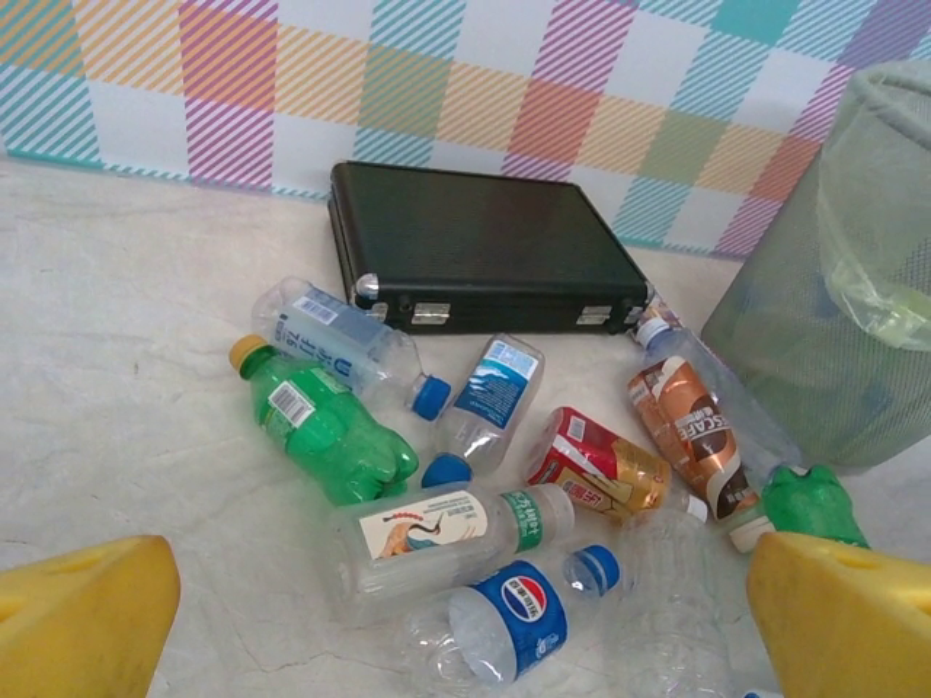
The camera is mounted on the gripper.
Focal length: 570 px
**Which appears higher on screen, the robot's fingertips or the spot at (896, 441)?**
the spot at (896, 441)

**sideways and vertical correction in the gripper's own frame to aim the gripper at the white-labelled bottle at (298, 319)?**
left by 11.8 cm; down by 9.4 cm

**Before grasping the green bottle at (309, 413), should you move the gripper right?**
nope

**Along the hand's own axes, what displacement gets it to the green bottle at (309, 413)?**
left by 9.6 cm; down by 12.6 cm; forward by 24.6 cm

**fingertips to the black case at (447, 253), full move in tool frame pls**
left by 0.9 cm; down by 7.6 cm; forward by 43.6 cm

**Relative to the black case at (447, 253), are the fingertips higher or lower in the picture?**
lower

